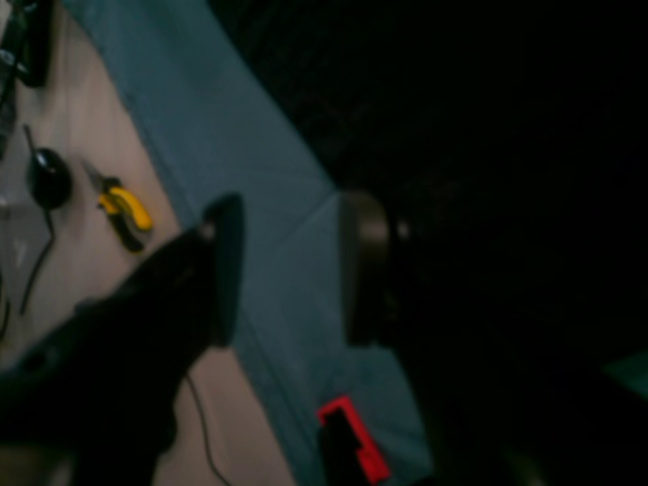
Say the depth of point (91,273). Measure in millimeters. 484mm
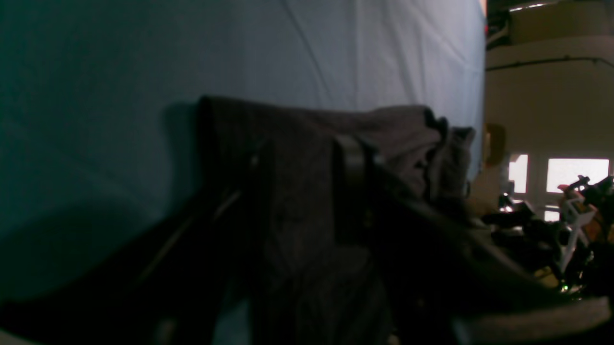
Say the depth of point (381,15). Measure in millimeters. 273mm
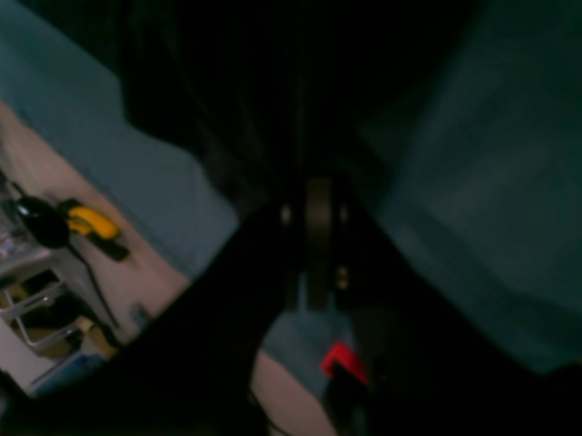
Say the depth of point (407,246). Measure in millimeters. 116mm
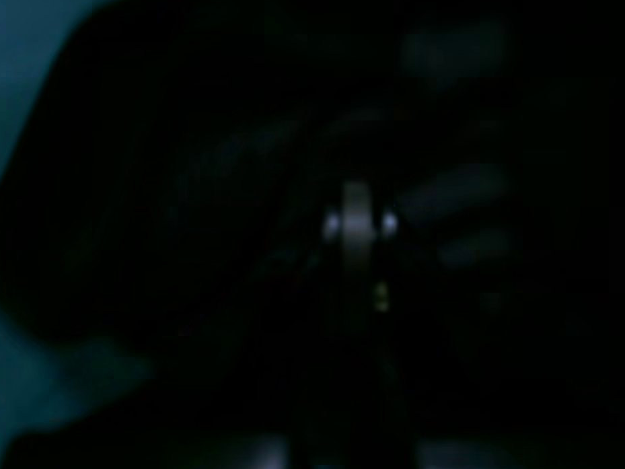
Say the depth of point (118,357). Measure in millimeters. 145mm
